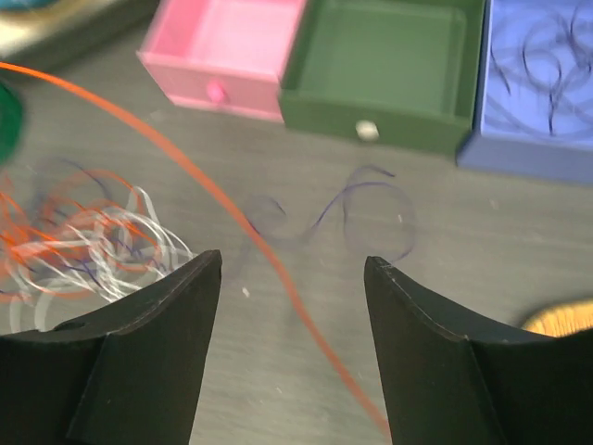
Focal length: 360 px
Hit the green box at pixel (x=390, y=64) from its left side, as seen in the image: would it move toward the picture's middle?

no

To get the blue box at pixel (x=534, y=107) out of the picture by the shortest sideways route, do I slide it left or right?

right

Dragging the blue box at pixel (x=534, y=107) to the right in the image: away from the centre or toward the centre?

away from the centre

